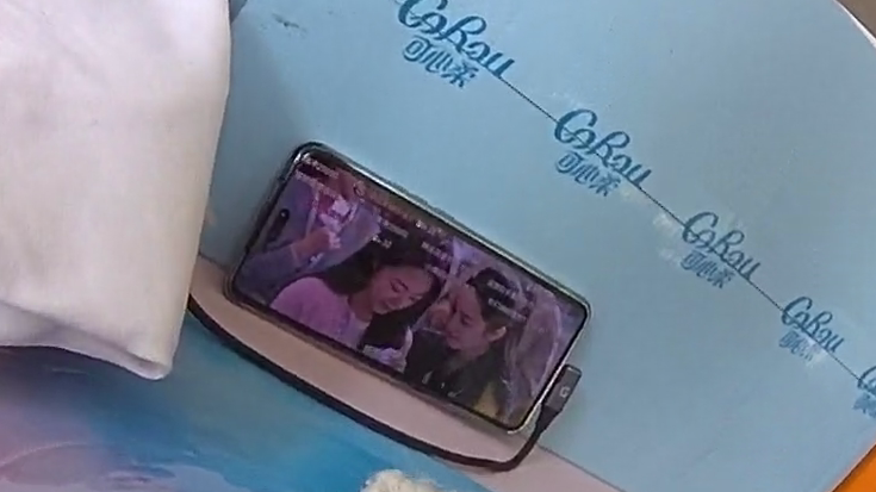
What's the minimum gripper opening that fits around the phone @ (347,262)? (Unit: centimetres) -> 7.7 cm
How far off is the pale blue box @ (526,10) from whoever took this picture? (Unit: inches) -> 15.1 in
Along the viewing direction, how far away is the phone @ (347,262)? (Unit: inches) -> 15.5 in
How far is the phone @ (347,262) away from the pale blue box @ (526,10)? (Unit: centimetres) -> 14.1 cm
